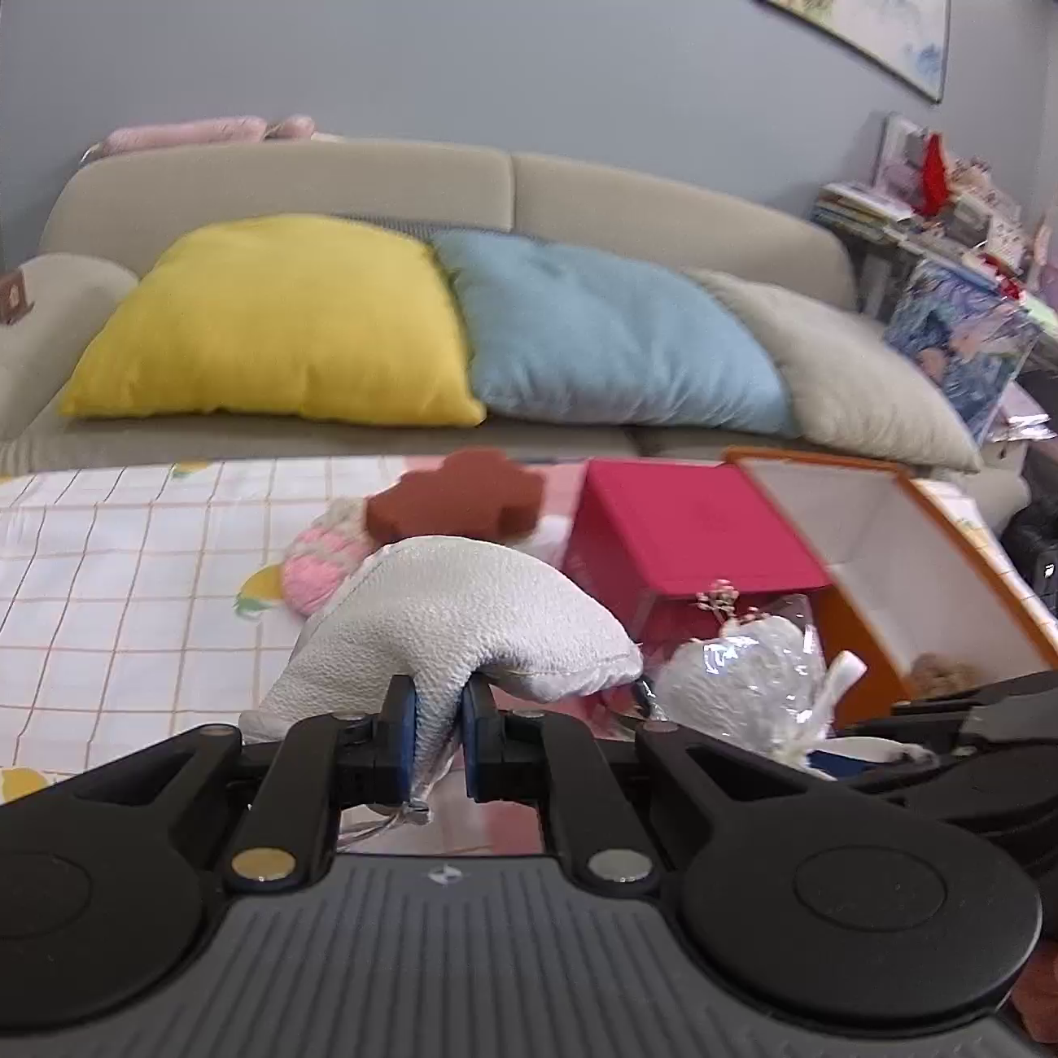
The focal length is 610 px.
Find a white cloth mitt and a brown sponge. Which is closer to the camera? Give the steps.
White cloth mitt: at (439, 611), depth ≈ 14.8 cm
Brown sponge: at (479, 494), depth ≈ 39.2 cm
Comparison: 14.8 < 39.2
Closer to the camera: white cloth mitt
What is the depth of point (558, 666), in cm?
15.0
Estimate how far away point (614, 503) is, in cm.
32.1
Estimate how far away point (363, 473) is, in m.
0.53
